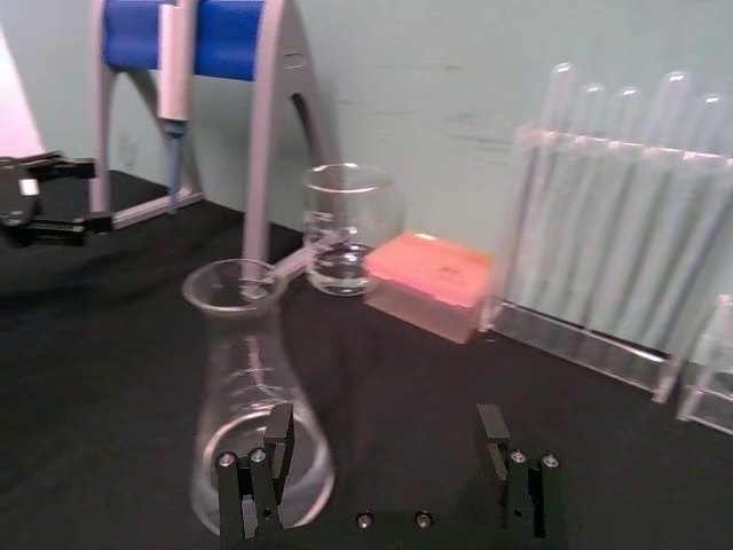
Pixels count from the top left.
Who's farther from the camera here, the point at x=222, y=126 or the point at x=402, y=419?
The point at x=222, y=126
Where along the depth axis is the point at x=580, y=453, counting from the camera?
Approx. 12.2 inches
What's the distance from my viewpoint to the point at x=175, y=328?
Approx. 16.4 inches
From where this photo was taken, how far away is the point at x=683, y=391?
Approx. 13.8 inches
